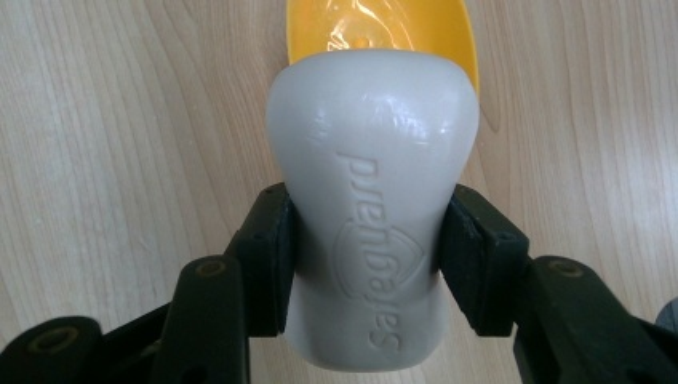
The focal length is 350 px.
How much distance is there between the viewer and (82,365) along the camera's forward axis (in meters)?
0.049

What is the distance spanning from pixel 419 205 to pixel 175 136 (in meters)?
0.149

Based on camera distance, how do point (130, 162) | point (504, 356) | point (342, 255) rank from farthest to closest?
point (504, 356), point (130, 162), point (342, 255)

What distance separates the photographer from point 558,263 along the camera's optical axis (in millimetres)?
70

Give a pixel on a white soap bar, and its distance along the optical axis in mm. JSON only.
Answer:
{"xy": [371, 210], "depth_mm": 82}

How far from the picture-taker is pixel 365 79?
77mm

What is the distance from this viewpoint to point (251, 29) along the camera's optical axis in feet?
0.609

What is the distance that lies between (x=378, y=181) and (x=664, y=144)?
23.5cm

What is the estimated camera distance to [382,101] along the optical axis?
76 mm

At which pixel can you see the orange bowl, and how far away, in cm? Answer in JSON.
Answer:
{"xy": [376, 26], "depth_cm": 18.5}

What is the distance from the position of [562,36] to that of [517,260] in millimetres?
197

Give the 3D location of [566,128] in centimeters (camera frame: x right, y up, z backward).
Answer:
(13.6, 3.7, -20.6)

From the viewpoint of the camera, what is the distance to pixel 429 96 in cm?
7.8

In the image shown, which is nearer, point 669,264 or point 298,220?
point 298,220

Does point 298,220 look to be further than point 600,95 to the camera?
No

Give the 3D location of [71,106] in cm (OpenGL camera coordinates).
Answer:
(-13.7, 4.4, -17.7)

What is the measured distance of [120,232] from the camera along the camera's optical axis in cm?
18.1

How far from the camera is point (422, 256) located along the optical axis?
89 millimetres

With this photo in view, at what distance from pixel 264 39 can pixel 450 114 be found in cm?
14.1
